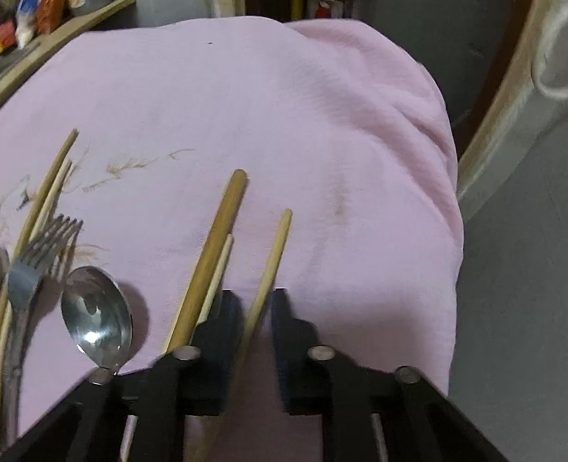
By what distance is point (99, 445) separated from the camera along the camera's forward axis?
0.040 metres

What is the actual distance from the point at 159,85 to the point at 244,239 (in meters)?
0.155

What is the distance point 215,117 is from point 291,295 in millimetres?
124

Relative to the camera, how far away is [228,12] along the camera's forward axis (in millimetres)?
488

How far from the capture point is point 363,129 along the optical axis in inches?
6.40

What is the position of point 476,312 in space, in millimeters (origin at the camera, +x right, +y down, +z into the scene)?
(576, 237, 672)

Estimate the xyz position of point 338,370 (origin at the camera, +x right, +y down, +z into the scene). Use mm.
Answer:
(17, 40, 75)

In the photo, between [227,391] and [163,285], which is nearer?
[227,391]

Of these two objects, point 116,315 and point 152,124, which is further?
point 152,124

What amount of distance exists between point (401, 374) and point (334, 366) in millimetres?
21

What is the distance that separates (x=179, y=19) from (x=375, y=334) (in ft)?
2.359

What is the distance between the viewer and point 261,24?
22.2 centimetres

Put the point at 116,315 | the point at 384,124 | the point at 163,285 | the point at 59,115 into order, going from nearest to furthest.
1. the point at 116,315
2. the point at 163,285
3. the point at 384,124
4. the point at 59,115

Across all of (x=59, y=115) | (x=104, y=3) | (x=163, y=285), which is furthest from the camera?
(x=104, y=3)

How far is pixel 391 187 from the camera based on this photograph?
0.145 metres

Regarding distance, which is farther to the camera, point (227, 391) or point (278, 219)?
point (278, 219)

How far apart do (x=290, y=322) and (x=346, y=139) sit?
0.111 m

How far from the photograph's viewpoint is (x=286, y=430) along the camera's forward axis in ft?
0.301

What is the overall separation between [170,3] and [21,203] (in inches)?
23.77

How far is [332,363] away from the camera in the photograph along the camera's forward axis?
0.255 ft

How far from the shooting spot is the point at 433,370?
104mm

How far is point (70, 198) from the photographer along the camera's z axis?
0.460 feet

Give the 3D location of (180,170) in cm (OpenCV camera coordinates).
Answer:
(-5.8, -3.5, 15.2)
